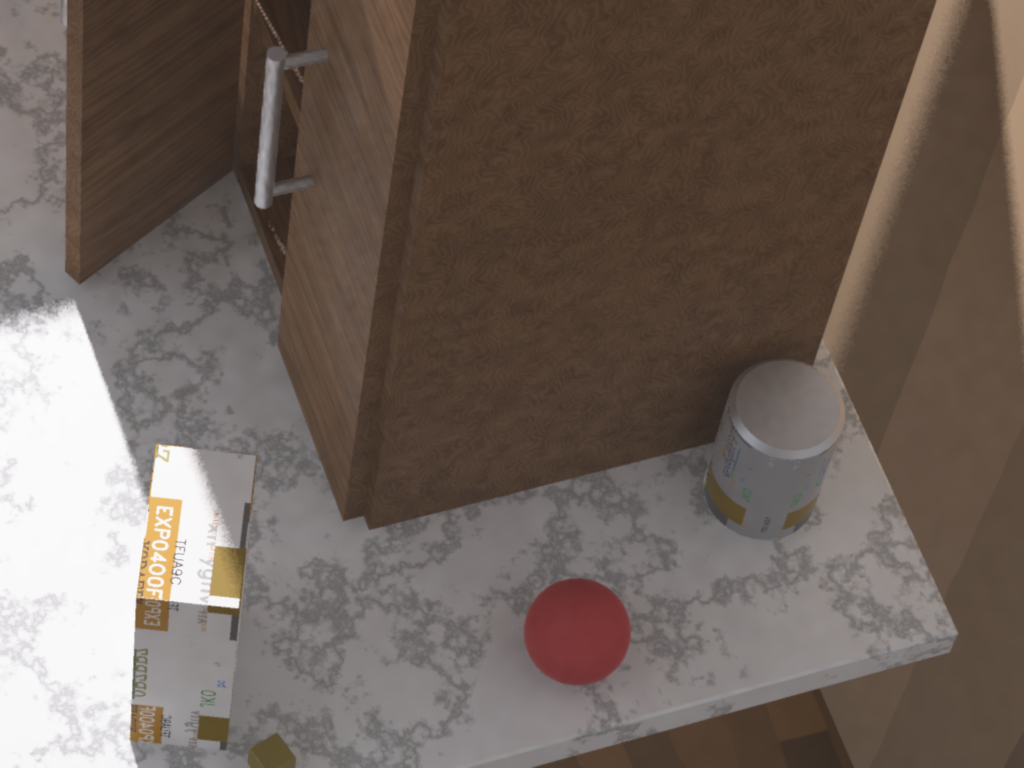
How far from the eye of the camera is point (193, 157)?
2.345 meters

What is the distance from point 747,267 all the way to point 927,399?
2.152 feet

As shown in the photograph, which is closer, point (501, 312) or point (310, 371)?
point (501, 312)

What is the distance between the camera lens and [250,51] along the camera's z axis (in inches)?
89.88

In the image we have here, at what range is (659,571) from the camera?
7.481 feet

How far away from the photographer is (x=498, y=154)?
195.1 cm

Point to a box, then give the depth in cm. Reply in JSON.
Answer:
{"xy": [191, 596], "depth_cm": 202.7}

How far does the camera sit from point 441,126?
190.8 cm

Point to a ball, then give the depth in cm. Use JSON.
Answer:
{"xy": [577, 631], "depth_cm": 217.9}

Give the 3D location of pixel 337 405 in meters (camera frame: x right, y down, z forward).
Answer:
(-0.108, 0.013, 2.208)

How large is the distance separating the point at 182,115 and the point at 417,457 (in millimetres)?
278

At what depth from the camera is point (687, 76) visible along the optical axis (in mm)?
1950

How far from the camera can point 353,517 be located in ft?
7.452

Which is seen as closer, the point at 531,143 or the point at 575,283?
the point at 531,143

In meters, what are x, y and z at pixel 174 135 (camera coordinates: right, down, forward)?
(-0.218, -0.160, 2.302)

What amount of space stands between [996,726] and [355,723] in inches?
30.31

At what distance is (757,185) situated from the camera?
207.6 cm

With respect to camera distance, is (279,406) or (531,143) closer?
(531,143)

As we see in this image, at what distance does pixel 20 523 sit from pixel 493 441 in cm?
30.3
